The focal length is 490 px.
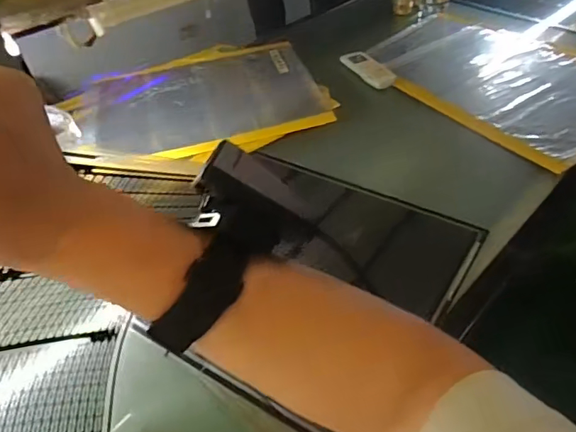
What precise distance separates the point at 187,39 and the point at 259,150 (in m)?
1.52

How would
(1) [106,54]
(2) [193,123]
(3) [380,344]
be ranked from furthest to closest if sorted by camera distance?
(1) [106,54] > (2) [193,123] > (3) [380,344]

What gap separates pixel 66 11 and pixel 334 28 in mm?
938

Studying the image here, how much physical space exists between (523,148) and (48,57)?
1.77 meters

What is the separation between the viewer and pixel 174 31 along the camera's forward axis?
2.15 meters

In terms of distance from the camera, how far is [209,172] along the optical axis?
10.58 inches

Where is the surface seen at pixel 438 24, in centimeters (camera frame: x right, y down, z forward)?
(39.6, -50.0, 122.3)

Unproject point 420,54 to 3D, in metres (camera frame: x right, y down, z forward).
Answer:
(0.294, -0.357, 1.040)

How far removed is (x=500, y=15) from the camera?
4.855 ft

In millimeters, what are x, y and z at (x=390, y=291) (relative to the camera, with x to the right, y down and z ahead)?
(134, 96, 620)

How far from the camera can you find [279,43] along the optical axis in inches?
44.74

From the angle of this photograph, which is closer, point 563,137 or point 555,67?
point 563,137

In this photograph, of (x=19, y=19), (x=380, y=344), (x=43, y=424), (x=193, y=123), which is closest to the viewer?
(x=380, y=344)

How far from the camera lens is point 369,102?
0.98 m

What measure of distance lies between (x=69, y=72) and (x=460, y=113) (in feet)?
5.31

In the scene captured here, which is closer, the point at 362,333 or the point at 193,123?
the point at 362,333

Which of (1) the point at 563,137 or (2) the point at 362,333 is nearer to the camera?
(2) the point at 362,333

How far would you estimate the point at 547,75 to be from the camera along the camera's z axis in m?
0.97

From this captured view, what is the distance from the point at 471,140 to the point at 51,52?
1661mm

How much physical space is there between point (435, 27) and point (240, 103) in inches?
23.37

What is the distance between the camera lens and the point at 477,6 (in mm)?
1518

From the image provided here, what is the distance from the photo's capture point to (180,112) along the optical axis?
3.249ft

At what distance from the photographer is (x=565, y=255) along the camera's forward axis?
149.8 centimetres
